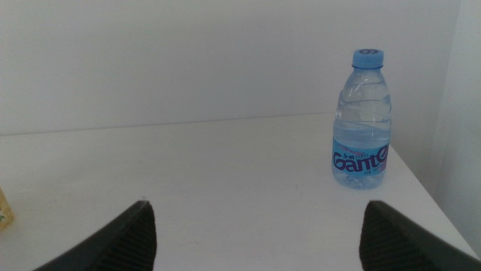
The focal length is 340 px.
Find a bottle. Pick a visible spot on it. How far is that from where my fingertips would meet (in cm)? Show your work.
Where the fingertips would meet: at (256, 229), depth ≈ 11.9 cm
Bottle: at (361, 132), depth ≈ 37.8 cm
Forward = object depth - fingertip depth = 37.8 - 11.9 = 25.9 cm
Right of the fingertips ≈ 13.3 cm
Down from the fingertips ≈ -3.7 cm
Total distance = √(forward² + right² + down²) = √(25.9² + 13.3² + (-3.7)²) = 29.3 cm
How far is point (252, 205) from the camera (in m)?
0.40
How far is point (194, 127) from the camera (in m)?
0.61
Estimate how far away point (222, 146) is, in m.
0.54
